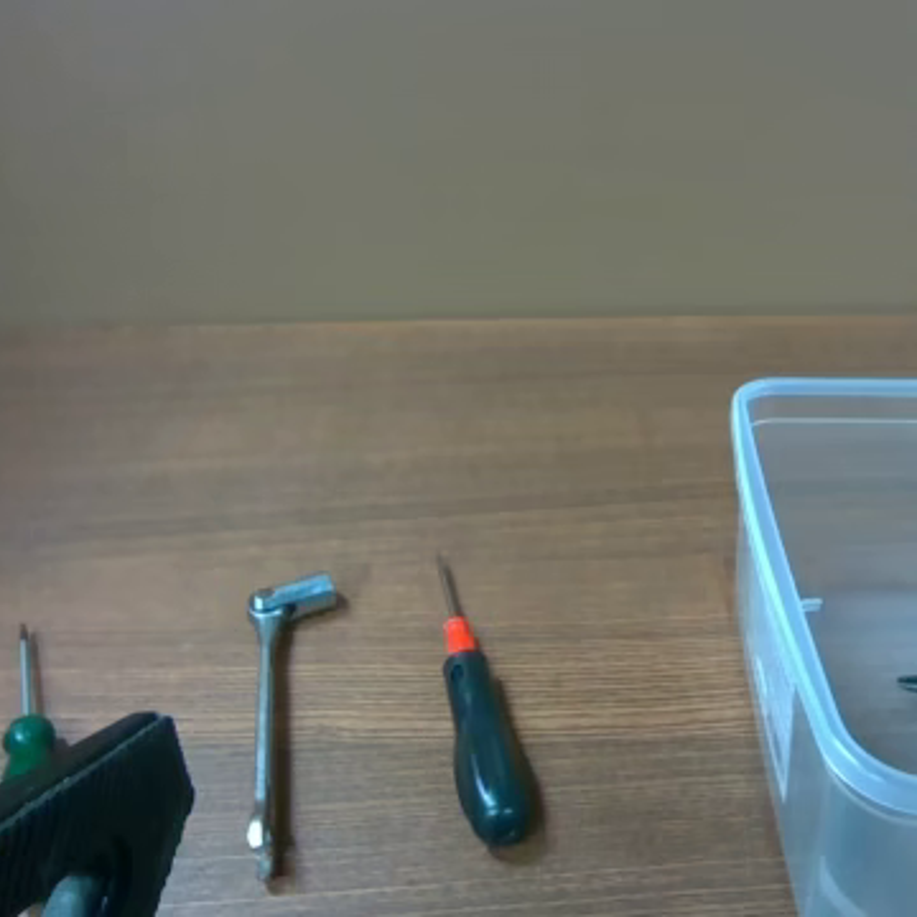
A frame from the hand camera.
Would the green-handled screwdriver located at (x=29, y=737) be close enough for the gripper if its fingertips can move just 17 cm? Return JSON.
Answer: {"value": false}
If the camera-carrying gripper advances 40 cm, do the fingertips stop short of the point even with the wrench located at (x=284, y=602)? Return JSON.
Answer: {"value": false}
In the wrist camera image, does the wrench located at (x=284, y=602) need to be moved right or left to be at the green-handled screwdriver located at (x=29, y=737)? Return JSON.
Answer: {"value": "left"}
